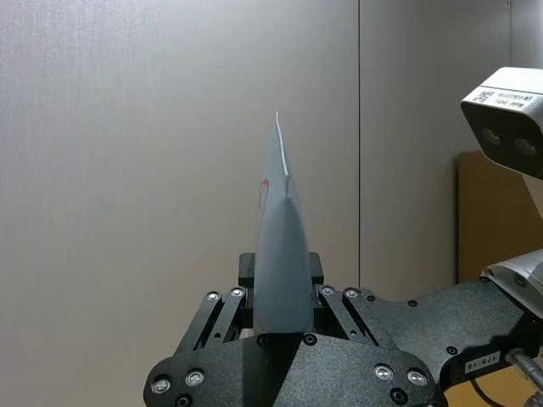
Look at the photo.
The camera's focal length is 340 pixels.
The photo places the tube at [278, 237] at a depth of 143 mm.
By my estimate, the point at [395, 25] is 745 mm from the camera.
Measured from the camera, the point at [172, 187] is 419 mm away.
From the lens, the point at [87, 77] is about 357 mm away.
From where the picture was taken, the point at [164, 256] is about 411 mm away.
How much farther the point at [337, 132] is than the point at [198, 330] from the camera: 476 mm.
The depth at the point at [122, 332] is 377 mm.
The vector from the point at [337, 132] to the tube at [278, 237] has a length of 517 mm.
